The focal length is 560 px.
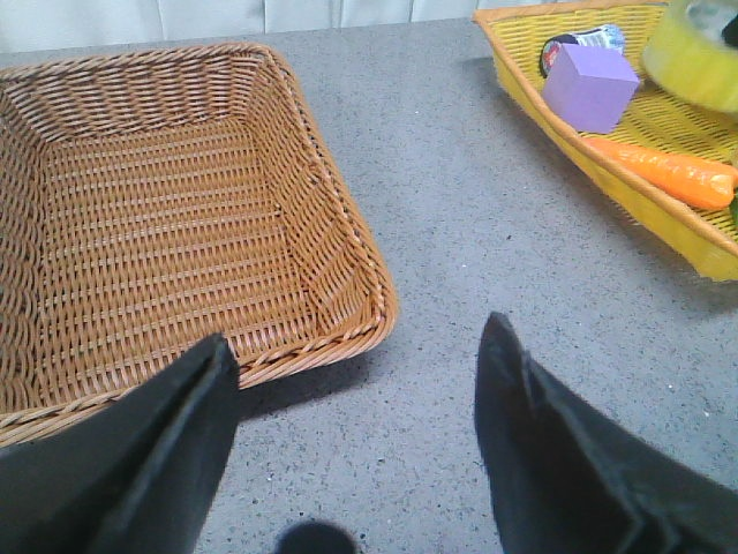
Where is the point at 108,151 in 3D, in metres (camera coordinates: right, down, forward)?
(-0.220, -0.084, 0.480)

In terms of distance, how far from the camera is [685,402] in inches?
14.45

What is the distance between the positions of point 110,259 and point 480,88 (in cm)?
42.2

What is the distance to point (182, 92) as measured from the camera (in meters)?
0.51

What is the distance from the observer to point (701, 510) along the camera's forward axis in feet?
0.21

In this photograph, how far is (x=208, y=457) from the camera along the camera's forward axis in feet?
0.32

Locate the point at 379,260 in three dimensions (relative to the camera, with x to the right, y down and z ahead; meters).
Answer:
(0.006, 0.005, 0.343)

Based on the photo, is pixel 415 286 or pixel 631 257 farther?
pixel 631 257

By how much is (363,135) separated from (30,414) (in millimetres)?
376

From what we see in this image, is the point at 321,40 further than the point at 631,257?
Yes

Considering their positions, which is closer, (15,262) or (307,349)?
(307,349)

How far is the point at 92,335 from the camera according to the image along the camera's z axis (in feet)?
1.16

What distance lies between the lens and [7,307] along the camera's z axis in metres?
0.34

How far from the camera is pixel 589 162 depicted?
18.26 inches

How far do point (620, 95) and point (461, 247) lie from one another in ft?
0.74

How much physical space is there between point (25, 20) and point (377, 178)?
40.2 centimetres

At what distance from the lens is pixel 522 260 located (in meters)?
0.45

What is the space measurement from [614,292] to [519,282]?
0.07 metres

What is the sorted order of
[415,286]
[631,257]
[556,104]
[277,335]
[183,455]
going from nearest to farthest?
[183,455] → [277,335] → [415,286] → [631,257] → [556,104]

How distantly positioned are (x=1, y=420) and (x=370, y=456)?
18.5cm

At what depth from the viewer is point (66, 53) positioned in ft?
1.98

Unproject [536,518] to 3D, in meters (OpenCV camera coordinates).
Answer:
(0.026, 0.041, 0.088)

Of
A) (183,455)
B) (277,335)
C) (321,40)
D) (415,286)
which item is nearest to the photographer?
(183,455)
